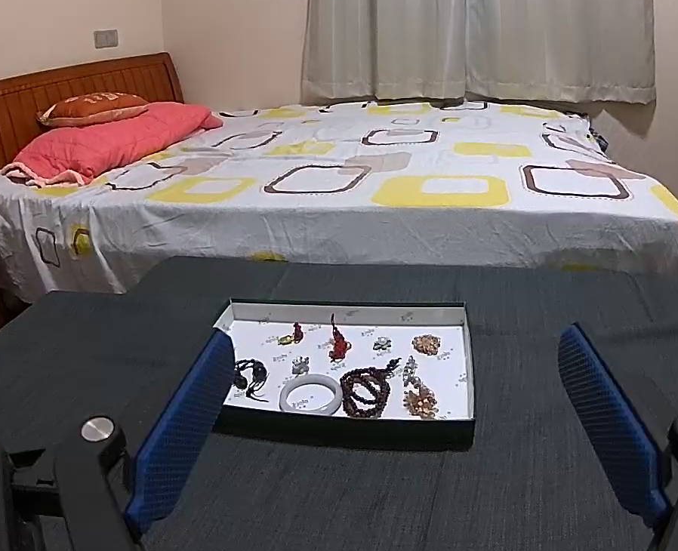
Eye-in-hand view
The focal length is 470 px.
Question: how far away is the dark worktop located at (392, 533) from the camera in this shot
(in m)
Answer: About 0.343 m

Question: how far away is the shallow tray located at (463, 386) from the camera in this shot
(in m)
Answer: About 0.493 m

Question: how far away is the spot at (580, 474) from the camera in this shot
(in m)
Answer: About 0.356 m

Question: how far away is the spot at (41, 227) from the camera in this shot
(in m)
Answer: About 1.118 m

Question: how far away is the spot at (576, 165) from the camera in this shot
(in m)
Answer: About 0.994 m

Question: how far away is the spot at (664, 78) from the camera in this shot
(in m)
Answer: About 1.640 m

